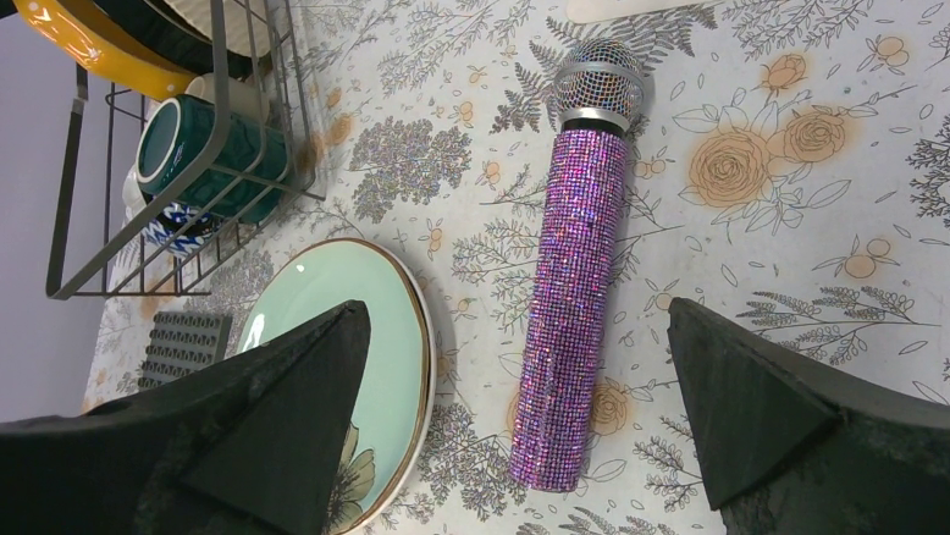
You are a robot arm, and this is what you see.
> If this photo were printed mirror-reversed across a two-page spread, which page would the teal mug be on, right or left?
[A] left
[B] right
[B]
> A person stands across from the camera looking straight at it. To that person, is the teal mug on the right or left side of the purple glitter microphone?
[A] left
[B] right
[B]
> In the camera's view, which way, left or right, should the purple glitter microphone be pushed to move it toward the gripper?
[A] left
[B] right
[A]
